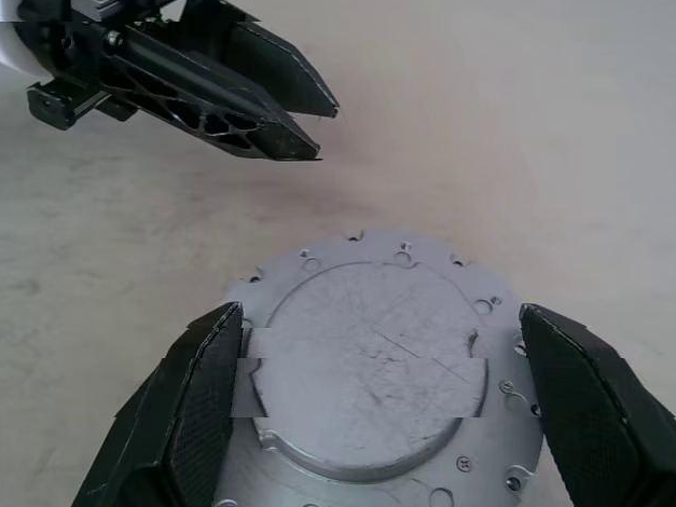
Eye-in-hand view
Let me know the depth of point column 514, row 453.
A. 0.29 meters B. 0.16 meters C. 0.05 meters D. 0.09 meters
D
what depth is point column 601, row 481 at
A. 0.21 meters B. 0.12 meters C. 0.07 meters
C
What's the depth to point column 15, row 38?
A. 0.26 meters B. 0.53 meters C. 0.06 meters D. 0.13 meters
D
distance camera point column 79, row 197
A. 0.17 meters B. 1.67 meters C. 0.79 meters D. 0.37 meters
A
